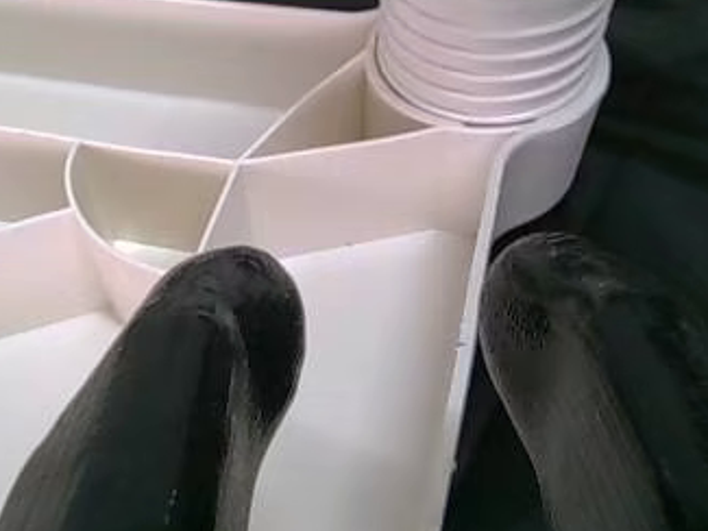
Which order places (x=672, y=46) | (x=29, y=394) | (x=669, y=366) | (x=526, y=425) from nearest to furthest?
(x=669, y=366) < (x=526, y=425) < (x=29, y=394) < (x=672, y=46)

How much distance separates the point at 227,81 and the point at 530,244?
13.4 centimetres

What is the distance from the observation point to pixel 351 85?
190 mm

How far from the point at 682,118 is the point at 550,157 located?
0.136 feet

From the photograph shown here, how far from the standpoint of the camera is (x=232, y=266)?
95 millimetres

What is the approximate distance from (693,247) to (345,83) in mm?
79

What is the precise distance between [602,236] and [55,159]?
113 mm

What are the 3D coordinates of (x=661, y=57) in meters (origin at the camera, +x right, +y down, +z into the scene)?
(0.075, -0.051, 0.216)

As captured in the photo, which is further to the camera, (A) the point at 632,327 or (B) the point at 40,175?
(B) the point at 40,175

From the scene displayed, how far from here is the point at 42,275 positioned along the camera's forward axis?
0.549 feet

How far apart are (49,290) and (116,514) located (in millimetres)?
119

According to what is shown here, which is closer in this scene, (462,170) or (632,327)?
(632,327)

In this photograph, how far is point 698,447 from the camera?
0.065 meters

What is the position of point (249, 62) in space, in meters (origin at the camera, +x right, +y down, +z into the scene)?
(-0.025, -0.049, 0.208)

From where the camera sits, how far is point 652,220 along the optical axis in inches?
7.27

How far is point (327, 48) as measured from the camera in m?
0.201

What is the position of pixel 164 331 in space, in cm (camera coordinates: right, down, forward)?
(-1.7, 0.6, 7.7)

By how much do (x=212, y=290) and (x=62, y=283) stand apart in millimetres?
93

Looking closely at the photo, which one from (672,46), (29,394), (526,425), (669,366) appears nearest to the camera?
(669,366)

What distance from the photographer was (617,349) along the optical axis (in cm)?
7.4

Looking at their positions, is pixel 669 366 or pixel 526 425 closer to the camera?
pixel 669 366

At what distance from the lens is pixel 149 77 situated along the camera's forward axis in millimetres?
217

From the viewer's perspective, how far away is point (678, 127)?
0.657 feet
